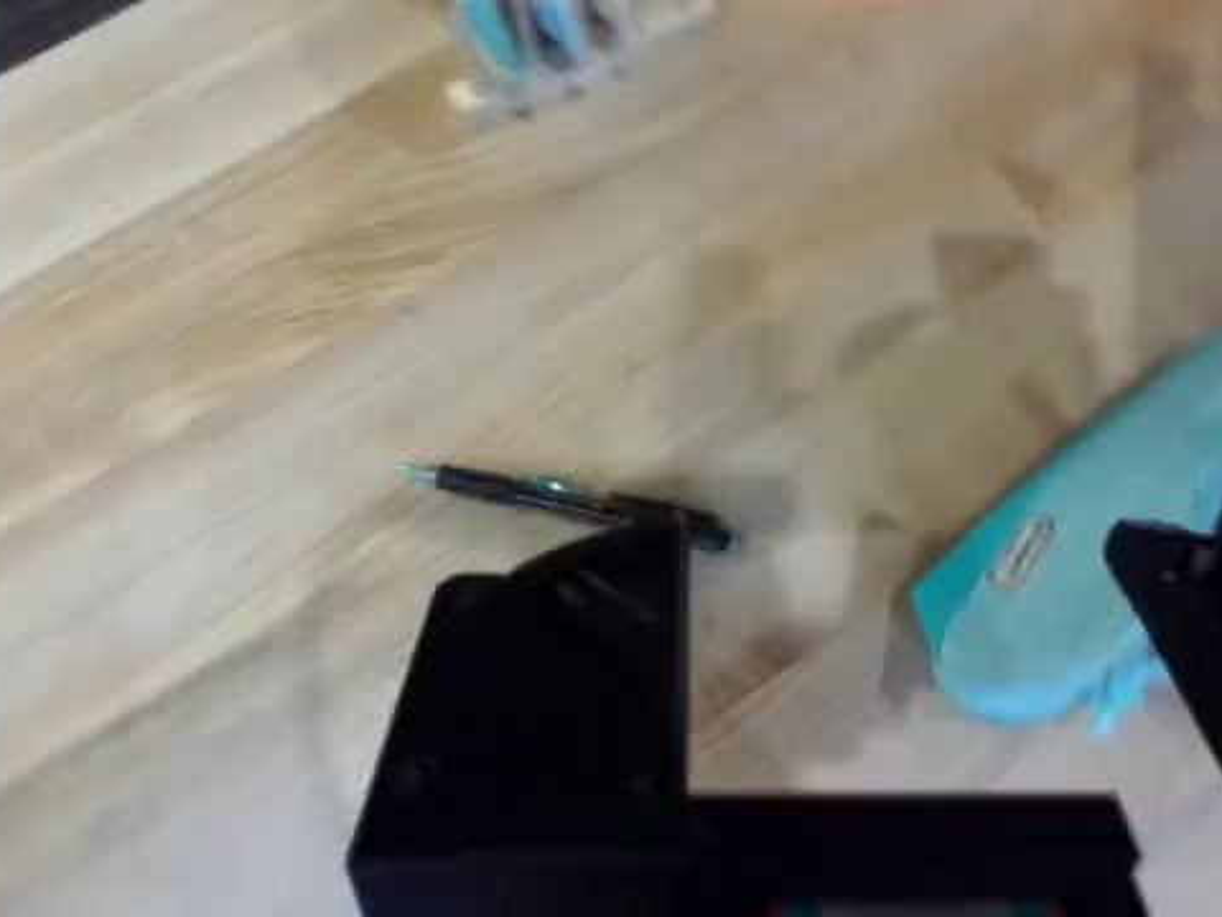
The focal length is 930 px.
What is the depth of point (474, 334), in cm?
41.0
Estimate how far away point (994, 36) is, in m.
0.452
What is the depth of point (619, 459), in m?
0.409
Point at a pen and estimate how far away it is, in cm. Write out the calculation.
Position in the image: (568, 500)
Endpoints: (419, 466), (735, 536)
Size in the image = sqrt((735 - 419)**2 + (536 - 466)**2) = 324 px
Physical size ~ 13.8 cm
Distance from the camera = focal length * physical size / size in the image = 930 * 13.8 / 324 = 39.6 cm
